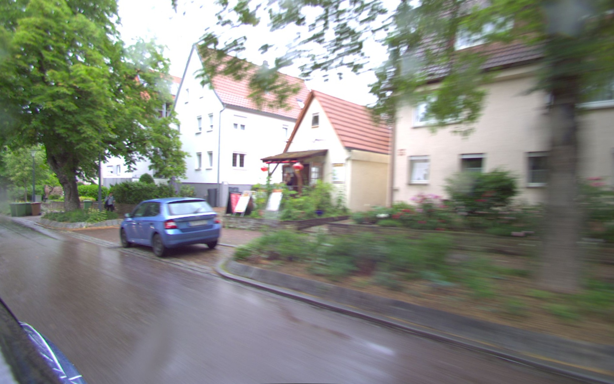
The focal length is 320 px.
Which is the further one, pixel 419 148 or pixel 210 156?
pixel 210 156

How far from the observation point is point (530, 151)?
394 inches

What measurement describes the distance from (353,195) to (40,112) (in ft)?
44.2

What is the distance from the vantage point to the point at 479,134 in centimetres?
1089

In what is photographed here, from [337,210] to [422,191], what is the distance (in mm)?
4041

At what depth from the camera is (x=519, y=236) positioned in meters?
6.77

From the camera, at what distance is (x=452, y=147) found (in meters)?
11.5

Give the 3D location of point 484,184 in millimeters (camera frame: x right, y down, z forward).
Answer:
(4642, -167, 8150)

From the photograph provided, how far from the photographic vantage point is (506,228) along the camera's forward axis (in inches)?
279

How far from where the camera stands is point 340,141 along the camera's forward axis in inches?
569

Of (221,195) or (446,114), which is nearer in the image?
(446,114)

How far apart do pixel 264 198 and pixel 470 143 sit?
8.03 meters

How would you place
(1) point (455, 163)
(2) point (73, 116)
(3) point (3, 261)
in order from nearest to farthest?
(3) point (3, 261) → (1) point (455, 163) → (2) point (73, 116)

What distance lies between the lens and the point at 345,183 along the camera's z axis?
1413 cm

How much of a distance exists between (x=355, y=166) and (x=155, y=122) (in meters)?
12.4

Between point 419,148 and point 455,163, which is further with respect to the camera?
point 419,148

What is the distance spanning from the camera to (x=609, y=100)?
880cm

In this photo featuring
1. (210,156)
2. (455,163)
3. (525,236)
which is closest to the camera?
(525,236)

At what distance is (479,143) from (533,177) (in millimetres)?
1902

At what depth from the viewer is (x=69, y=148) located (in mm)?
16093

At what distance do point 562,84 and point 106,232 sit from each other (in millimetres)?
15510

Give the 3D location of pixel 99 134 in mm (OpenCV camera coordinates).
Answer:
(-10035, -2721, 15819)

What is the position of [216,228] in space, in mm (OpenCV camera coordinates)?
(-2307, 974, 8581)
